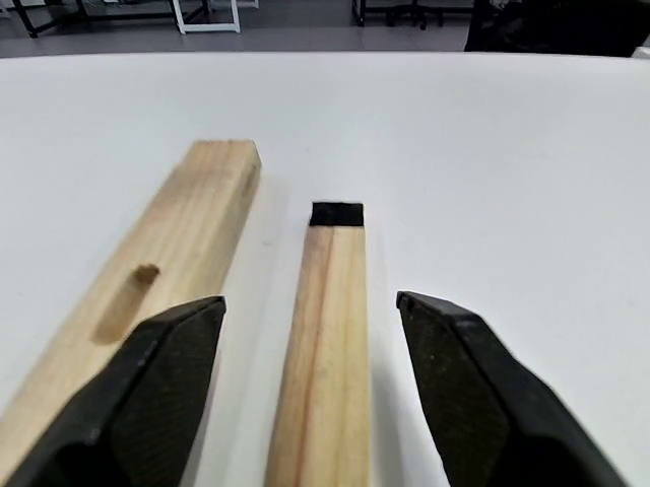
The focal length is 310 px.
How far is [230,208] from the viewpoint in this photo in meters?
0.136

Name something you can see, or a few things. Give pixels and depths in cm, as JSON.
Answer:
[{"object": "loose crossbar", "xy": [325, 346], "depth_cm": 10.0}]

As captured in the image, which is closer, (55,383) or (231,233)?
(55,383)

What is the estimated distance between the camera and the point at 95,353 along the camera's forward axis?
0.306 ft

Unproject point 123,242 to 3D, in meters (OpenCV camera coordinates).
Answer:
(-0.078, -0.009, 0.121)

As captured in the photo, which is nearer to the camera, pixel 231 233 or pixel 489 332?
pixel 489 332

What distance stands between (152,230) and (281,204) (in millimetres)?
64

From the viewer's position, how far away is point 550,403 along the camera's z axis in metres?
0.054

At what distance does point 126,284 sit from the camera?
11.0cm

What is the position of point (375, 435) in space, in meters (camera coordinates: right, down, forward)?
(0.016, 0.053, 0.096)

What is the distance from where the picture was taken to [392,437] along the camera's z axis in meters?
0.095

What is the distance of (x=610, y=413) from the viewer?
0.321 feet

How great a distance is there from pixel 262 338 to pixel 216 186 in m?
0.074

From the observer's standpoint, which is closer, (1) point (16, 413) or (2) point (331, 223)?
(1) point (16, 413)

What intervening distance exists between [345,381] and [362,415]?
0.033ft

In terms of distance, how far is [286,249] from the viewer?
0.474 feet

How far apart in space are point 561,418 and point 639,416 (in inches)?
3.07

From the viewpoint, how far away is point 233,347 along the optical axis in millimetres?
115
